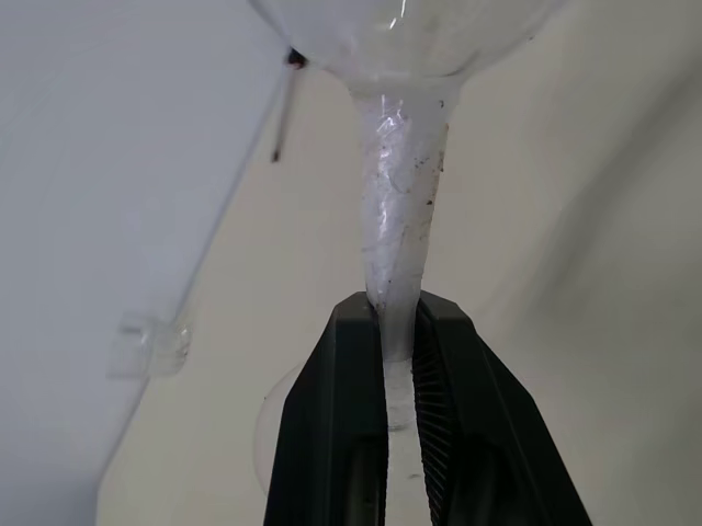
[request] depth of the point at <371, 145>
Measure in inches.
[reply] 3.0in.
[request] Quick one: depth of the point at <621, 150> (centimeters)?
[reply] It's about 15.7cm away.
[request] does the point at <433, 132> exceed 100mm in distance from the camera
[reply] no
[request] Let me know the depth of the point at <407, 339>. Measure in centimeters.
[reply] Depth: 8.7cm.
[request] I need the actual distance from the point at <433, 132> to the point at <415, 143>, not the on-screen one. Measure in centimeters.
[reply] Straight line: 0.4cm.
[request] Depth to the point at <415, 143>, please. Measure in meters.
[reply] Looks like 0.075m.
